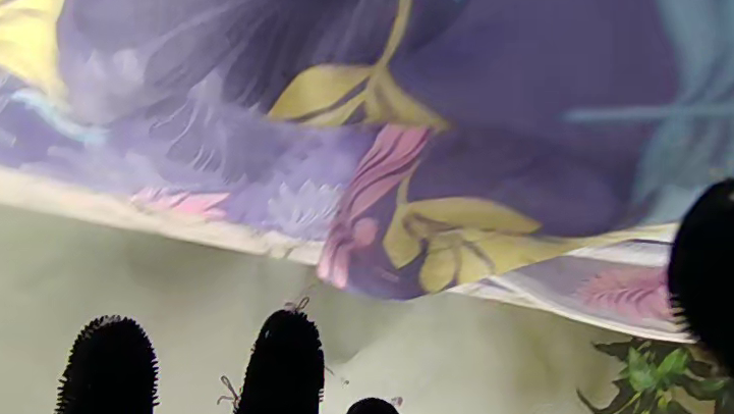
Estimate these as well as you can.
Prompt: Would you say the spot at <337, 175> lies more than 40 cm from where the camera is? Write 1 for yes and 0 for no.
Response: 0

